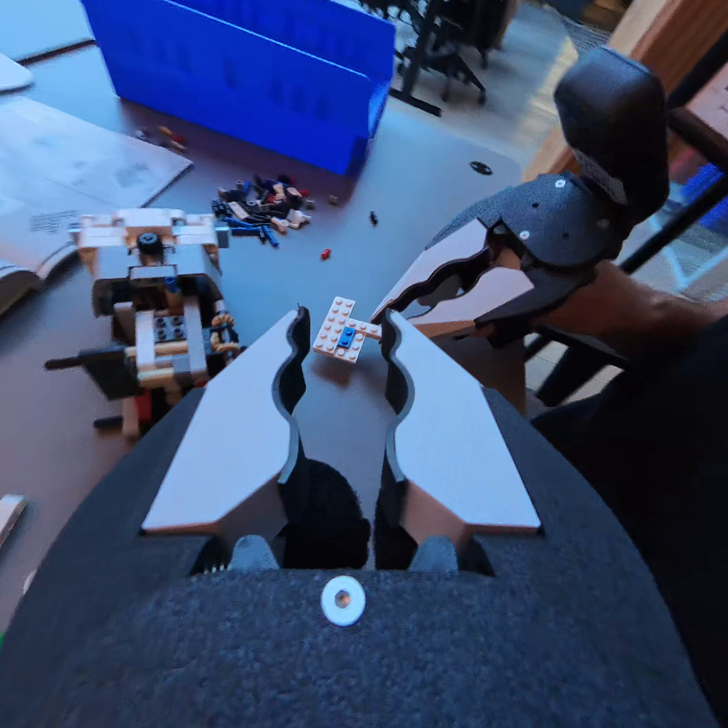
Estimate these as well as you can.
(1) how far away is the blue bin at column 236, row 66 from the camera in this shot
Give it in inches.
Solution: 12.8 inches
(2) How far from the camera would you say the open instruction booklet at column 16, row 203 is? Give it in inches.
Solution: 9.9 inches
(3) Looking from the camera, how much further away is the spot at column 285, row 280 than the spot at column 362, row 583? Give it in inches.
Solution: 9.5 inches
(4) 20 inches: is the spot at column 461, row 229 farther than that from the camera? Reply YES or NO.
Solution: NO
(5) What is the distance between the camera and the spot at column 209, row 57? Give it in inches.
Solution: 12.7 inches
